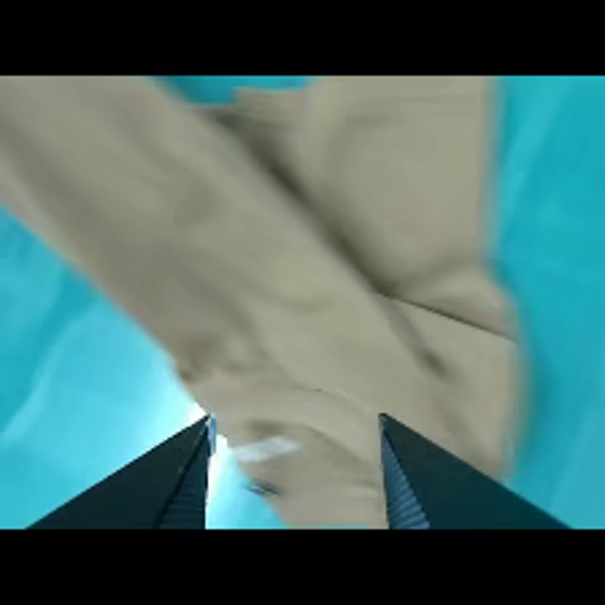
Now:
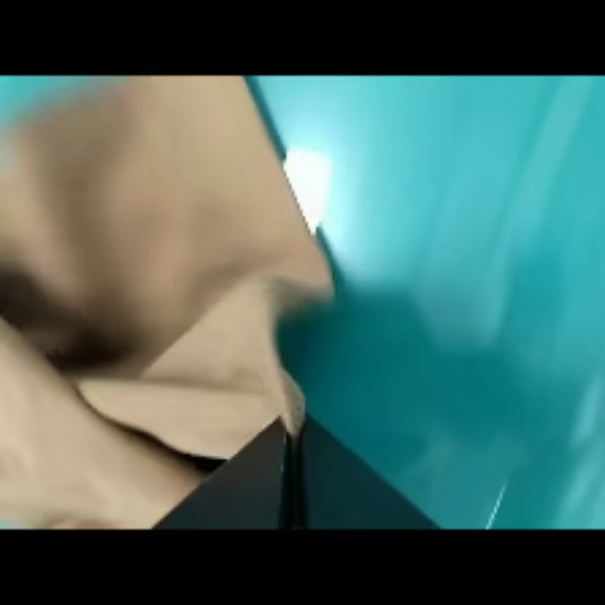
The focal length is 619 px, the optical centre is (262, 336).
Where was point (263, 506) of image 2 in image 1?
on the gripper
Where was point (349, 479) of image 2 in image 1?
on the gripper
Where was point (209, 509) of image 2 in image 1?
on the gripper
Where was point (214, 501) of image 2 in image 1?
on the gripper
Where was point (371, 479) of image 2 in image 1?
on the gripper
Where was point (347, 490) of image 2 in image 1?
on the gripper
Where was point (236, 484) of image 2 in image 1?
on the gripper
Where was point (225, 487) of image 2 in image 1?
on the gripper
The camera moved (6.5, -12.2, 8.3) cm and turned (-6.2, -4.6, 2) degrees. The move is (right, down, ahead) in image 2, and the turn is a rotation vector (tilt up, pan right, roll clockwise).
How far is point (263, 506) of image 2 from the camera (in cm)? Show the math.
Same point in image 1: it moves with the camera, so can't triangulate
Estimated depth: about 11.2 cm
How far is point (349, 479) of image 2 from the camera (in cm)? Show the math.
Same point in image 1: it moves with the camera, so can't triangulate
Estimated depth: about 12.4 cm
